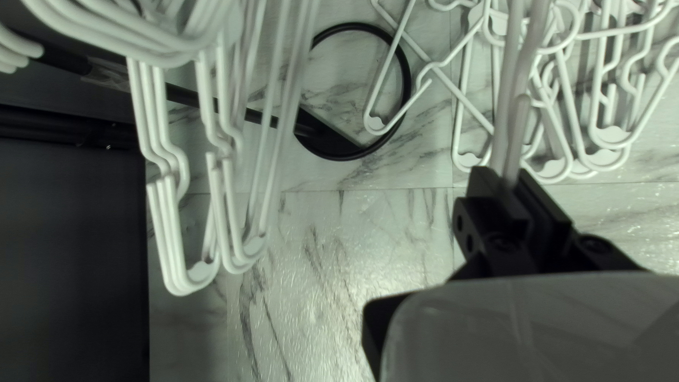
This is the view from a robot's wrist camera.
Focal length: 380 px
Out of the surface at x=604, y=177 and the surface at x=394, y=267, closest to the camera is the surface at x=604, y=177.
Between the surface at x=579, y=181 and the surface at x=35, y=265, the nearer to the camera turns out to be the surface at x=579, y=181.
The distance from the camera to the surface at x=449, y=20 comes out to 0.41 m.
